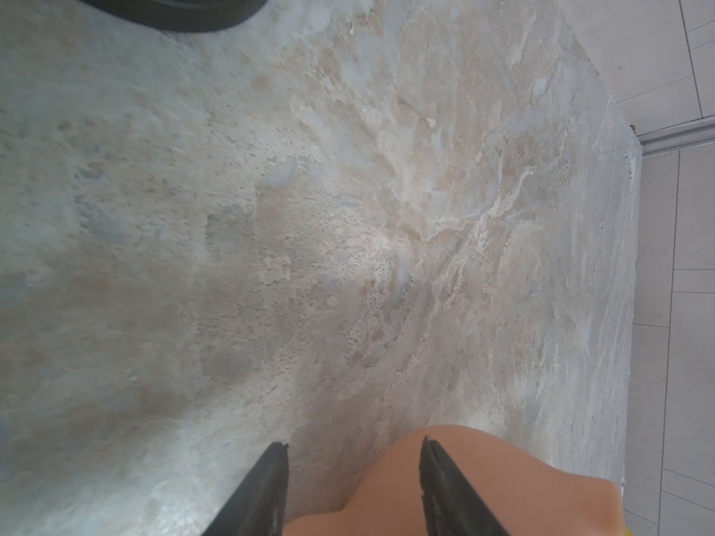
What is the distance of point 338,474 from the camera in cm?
14.0

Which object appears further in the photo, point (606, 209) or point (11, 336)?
point (606, 209)

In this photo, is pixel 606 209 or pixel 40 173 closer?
pixel 40 173

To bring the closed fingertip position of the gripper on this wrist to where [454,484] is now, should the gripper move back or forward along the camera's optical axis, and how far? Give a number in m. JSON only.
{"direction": "back", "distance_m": 0.023}

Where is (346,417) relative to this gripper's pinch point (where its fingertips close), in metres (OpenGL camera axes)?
(-0.005, -0.014, -0.050)

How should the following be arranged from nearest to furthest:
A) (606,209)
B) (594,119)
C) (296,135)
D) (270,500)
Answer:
(270,500), (296,135), (594,119), (606,209)

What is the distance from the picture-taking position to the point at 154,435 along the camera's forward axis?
9.5 centimetres

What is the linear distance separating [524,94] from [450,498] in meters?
0.291

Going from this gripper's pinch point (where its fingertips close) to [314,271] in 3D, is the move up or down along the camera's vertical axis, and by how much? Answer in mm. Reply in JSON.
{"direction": "up", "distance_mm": 53}

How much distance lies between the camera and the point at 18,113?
0.078 meters

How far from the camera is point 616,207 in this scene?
17.86 inches

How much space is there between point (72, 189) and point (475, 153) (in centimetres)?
21.2

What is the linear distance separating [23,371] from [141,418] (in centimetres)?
3.2

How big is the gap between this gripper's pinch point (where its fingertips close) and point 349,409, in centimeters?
5.2

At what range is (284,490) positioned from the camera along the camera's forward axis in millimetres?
87

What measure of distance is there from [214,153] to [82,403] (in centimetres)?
8.3

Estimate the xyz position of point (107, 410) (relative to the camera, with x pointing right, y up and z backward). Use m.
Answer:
(-0.075, -0.040, -0.088)

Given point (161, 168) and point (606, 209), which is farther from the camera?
point (606, 209)

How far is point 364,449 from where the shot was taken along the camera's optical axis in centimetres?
15.0

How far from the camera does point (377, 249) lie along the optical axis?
0.508 ft

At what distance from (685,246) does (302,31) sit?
2.375 ft

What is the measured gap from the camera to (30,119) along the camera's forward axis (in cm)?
7.9

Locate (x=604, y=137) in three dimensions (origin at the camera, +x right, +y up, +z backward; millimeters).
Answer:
(326, 160, -404)

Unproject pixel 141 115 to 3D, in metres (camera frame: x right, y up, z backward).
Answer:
(-0.067, 0.044, -0.094)

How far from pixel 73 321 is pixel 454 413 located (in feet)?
0.664

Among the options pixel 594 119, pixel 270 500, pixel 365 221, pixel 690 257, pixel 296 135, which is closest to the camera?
pixel 270 500

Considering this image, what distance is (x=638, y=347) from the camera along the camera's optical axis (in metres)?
0.561
